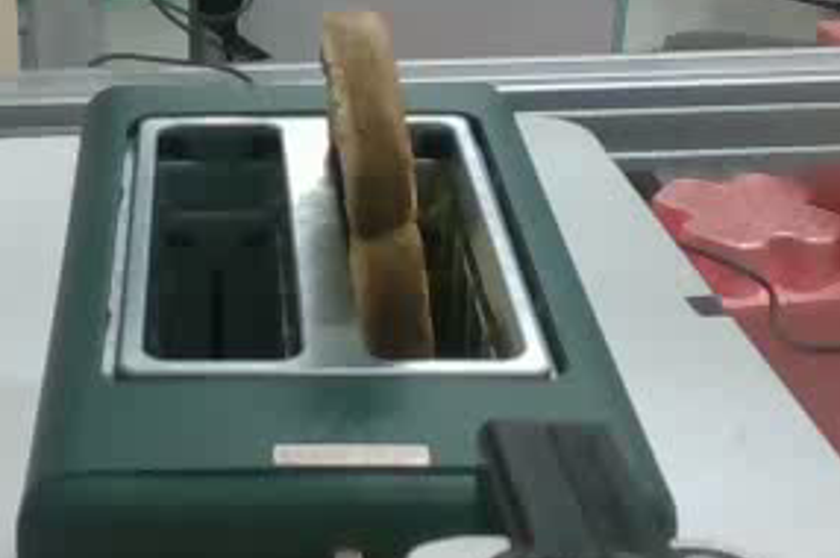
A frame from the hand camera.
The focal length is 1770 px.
Tell me the actual length of the bread at pixel 374,154. Answer in centimeters. No need to be exact. Leave out the unit.
8
